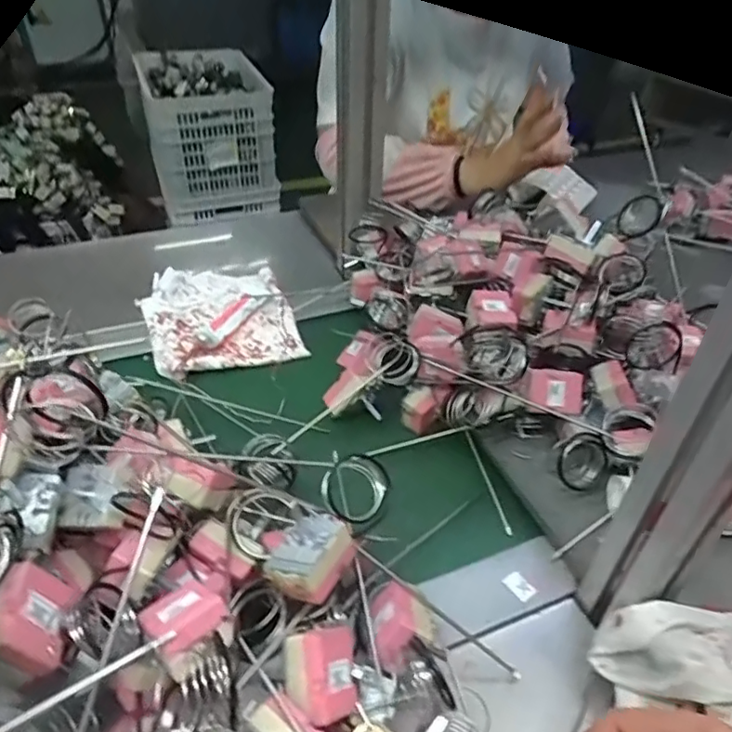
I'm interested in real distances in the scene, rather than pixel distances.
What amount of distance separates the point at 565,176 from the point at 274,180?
101.1 cm

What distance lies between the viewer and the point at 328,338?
600 millimetres

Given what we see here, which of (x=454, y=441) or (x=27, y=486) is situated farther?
(x=454, y=441)

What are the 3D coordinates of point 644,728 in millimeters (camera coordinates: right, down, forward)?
(126, 164, 266)

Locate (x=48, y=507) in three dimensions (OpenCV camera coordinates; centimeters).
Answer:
(-17.8, 8.0, 32.9)

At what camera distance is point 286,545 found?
0.350 m

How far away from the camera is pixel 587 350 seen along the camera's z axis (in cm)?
50.6

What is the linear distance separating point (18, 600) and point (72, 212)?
5.001 ft

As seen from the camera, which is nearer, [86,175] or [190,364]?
[190,364]

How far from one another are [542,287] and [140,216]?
160.8 centimetres

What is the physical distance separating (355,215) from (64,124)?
1356 millimetres

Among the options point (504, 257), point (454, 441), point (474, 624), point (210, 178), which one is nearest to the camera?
point (474, 624)

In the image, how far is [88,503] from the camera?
33.3cm

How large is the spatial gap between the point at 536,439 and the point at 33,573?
0.368 meters

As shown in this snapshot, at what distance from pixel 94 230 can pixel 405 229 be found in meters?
1.271

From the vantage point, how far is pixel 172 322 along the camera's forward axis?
24.54 inches

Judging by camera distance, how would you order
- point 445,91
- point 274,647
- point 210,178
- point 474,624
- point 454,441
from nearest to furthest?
point 274,647 < point 474,624 < point 454,441 < point 445,91 < point 210,178

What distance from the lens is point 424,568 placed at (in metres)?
0.523

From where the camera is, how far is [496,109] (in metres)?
0.892

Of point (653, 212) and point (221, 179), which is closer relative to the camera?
point (653, 212)

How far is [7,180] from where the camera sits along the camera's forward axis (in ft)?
4.860

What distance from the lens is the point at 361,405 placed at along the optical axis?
1.728ft

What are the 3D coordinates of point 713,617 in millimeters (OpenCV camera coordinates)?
(209, 151, 352)
